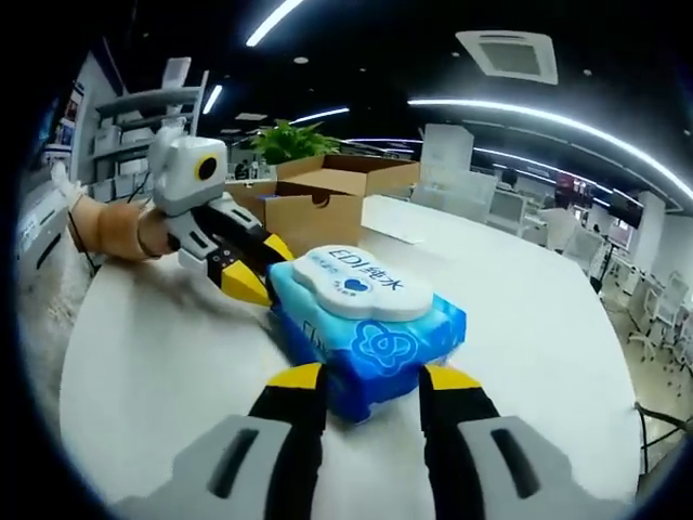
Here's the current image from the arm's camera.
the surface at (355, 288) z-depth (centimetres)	13.3
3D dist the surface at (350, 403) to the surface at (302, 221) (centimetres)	21.0
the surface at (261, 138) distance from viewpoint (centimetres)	79.0
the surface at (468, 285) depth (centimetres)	30.5
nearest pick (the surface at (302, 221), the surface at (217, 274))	surface at (217, 274)
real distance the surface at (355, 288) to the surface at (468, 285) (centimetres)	23.2
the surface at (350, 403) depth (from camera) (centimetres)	9.6
